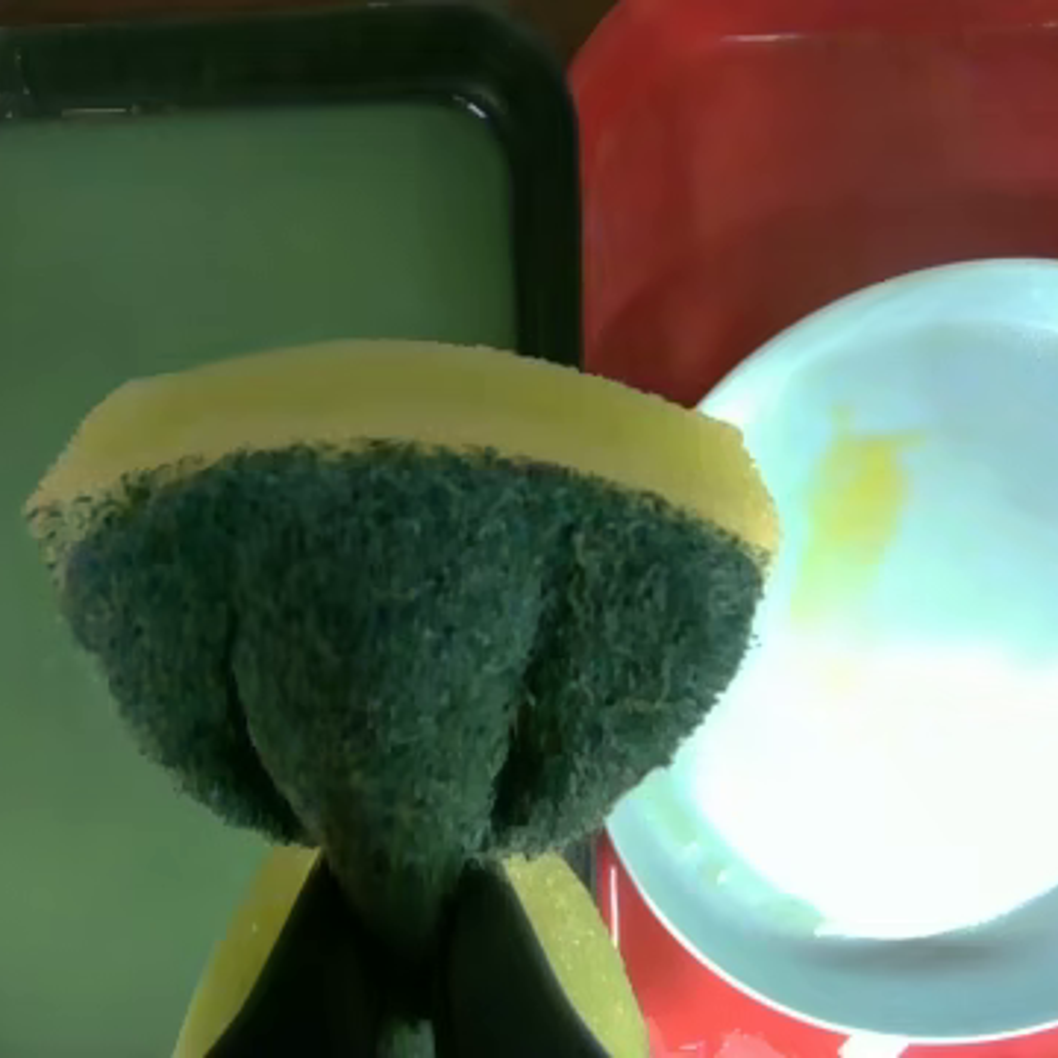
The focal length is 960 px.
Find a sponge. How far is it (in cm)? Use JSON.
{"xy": [404, 545], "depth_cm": 6.8}
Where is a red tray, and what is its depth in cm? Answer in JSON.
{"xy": [841, 142], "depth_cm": 21.9}
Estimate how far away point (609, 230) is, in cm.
22.0
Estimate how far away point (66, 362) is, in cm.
21.8
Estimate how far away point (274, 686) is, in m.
0.074
